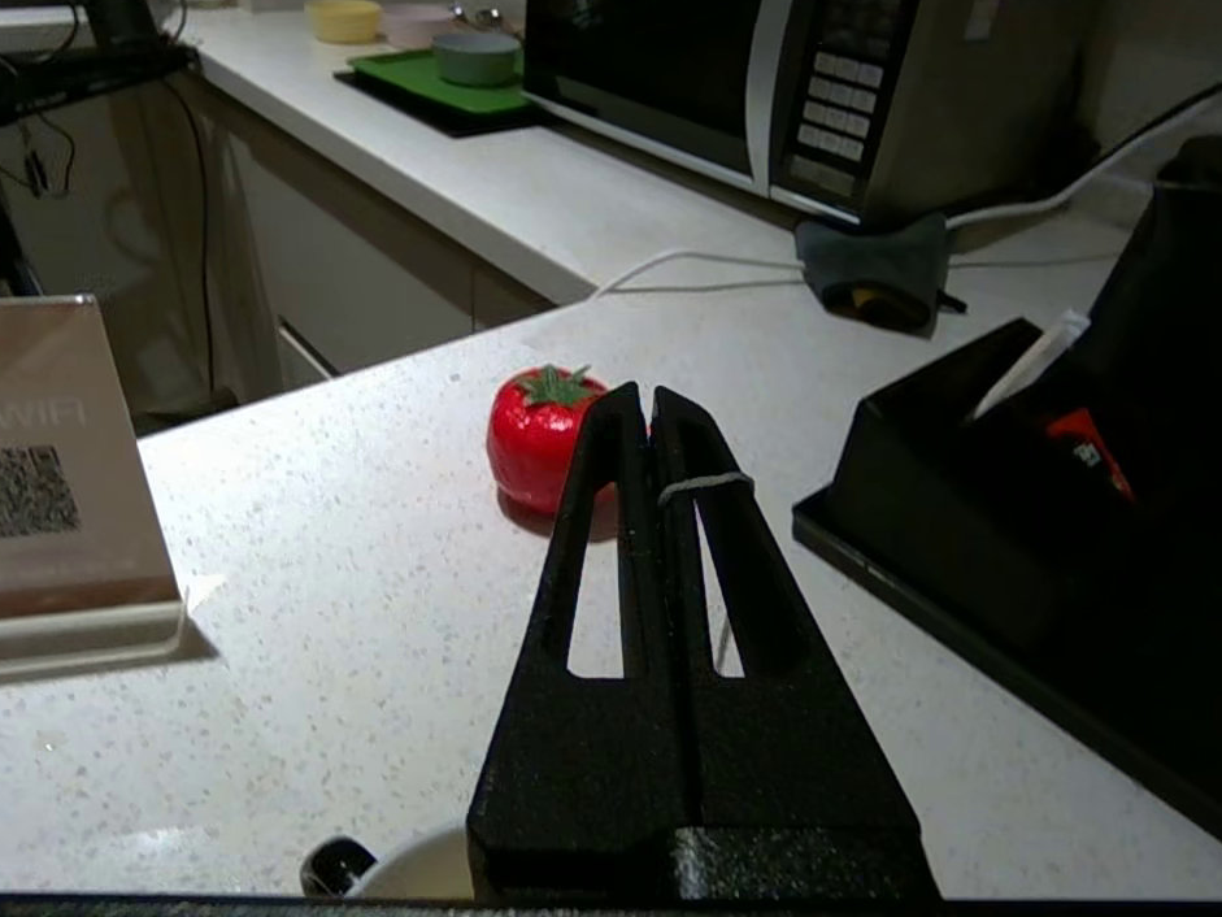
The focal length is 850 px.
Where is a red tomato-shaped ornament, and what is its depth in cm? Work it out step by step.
Pixel: (540, 401)
Edges: (508, 496), (561, 369)
Size in pixels = sqrt((561 - 508)^2 + (496 - 369)^2) = 138 px
Physical size ≈ 7.2 cm
Depth = focal length * physical size / size in pixels = 850 * 7.2 / 138 = 44.3 cm
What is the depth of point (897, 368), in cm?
60.1
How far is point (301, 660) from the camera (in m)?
0.368
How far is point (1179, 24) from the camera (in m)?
0.750
